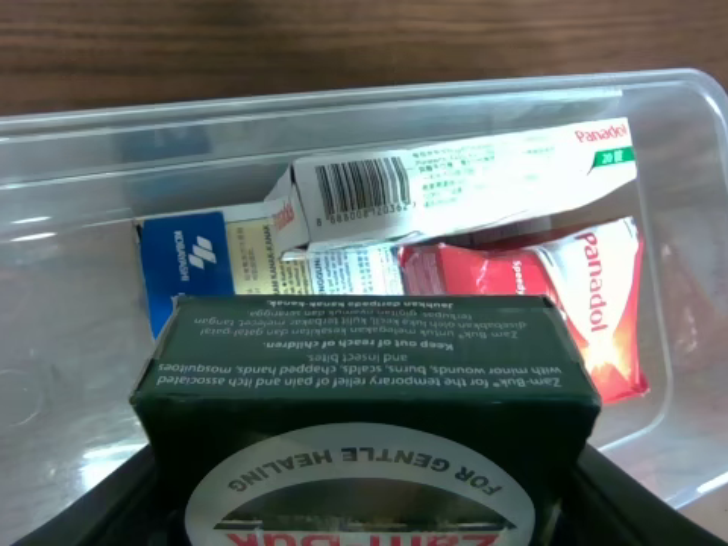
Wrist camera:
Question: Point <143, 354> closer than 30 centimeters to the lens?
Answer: Yep.

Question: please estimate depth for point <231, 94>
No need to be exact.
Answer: Looks like 20 centimeters.

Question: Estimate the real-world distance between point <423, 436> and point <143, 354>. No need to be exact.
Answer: My estimate is 15 centimeters.

